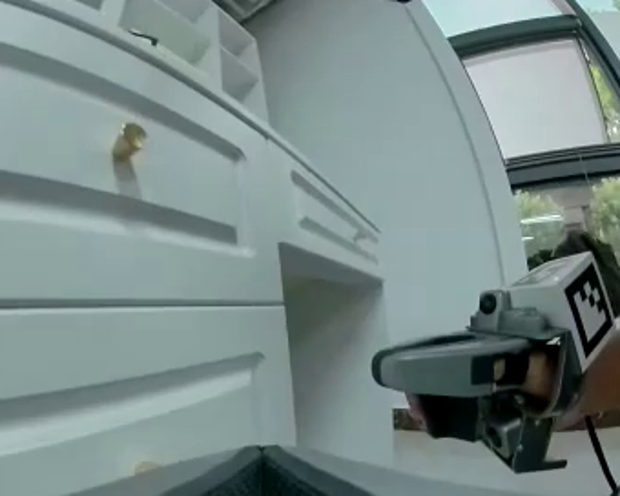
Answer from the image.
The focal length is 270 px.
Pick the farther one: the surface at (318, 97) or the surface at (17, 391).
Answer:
the surface at (318, 97)
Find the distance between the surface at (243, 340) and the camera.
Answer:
about 23.9 centimeters
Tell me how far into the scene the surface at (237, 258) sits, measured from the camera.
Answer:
about 26.1 centimeters
